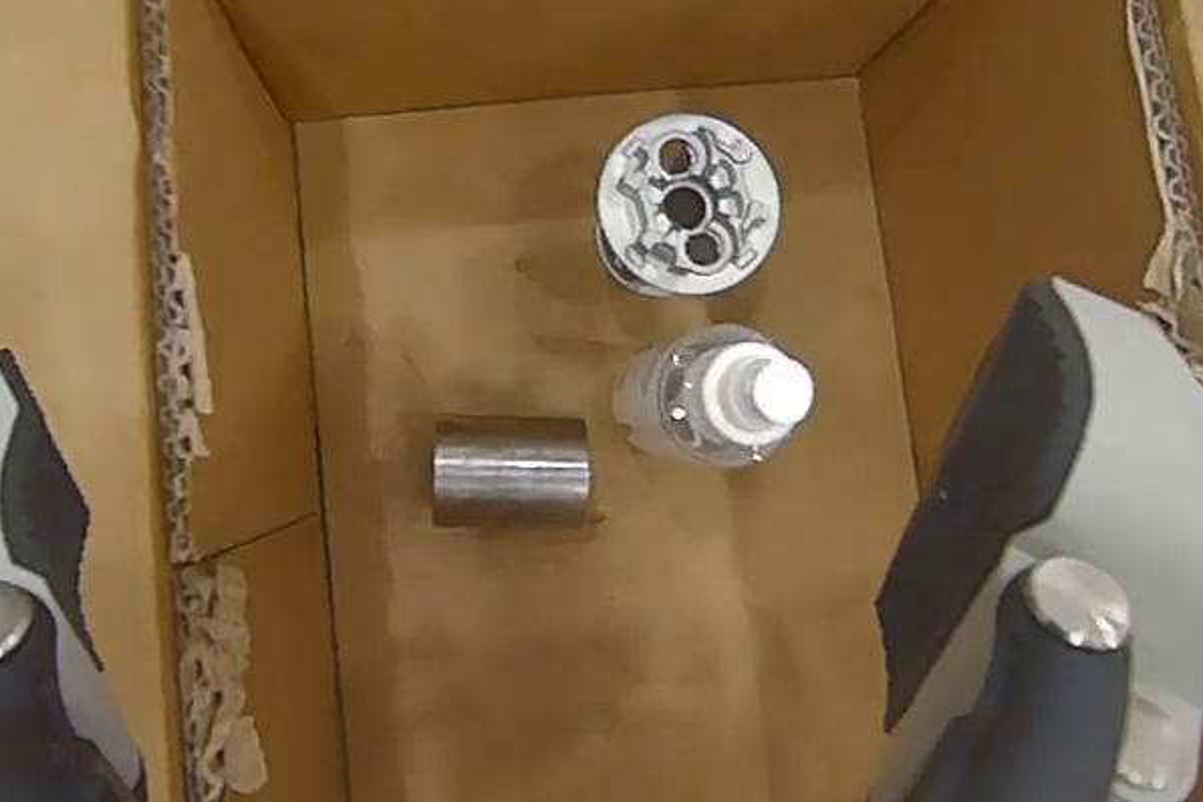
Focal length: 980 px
Which way across the photo must the short dark steel cylinder be dragged so that it reaches the white cap located at (716, 399)? Pick right or left.
(A) right
(B) left
Answer: (A) right
Is the short dark steel cylinder under 2 centimetres wide?
(A) Yes
(B) No
Answer: (B) No
